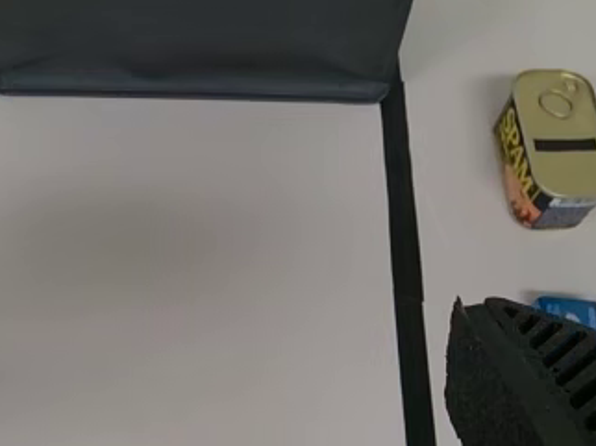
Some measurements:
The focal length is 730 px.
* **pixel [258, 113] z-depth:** 535 mm
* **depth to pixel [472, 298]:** 479 mm
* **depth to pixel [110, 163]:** 504 mm
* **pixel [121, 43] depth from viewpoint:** 496 mm
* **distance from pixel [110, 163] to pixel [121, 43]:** 82 mm
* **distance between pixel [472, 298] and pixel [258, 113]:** 200 mm
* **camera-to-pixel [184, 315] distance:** 456 mm
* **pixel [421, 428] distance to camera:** 434 mm
